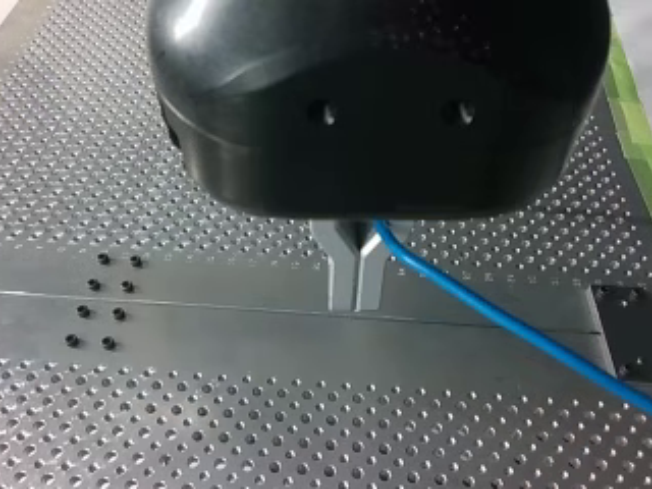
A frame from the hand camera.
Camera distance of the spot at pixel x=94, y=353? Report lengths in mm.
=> Maybe 502 mm.
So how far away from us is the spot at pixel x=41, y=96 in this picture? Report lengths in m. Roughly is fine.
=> Maybe 0.74 m.
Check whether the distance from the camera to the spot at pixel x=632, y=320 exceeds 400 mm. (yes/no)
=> yes
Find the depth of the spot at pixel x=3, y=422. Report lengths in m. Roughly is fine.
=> That's 0.46 m.
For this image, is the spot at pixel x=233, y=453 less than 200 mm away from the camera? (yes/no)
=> no
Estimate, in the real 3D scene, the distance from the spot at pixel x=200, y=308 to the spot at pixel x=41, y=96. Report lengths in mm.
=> It comes to 380 mm.
